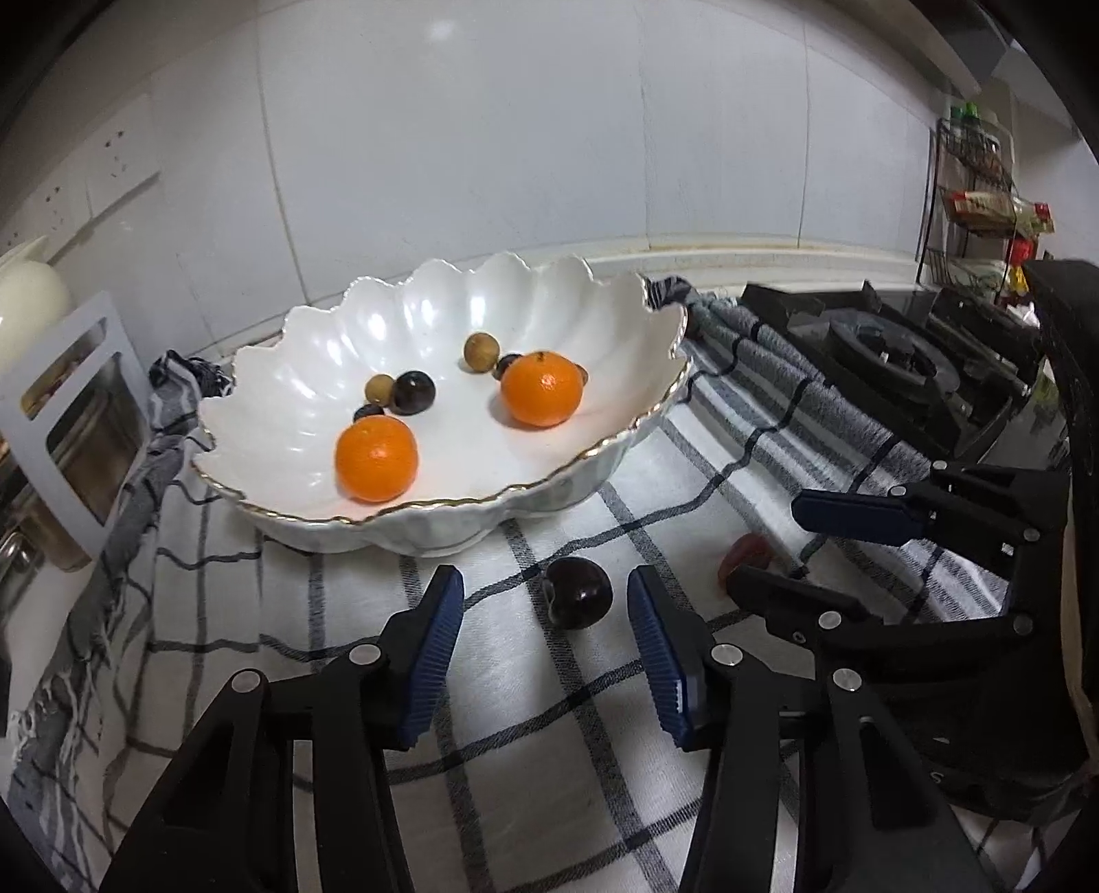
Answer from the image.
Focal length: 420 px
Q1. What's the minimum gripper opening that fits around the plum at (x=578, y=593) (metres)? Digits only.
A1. 0.026

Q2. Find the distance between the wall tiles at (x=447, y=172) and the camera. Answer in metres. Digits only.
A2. 0.288

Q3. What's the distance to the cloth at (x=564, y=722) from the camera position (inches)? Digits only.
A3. 5.2

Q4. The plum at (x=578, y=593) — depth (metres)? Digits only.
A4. 0.151

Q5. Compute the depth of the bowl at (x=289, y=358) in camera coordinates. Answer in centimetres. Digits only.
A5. 25.6

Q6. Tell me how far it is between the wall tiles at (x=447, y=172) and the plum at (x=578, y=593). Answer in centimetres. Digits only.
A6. 33.9

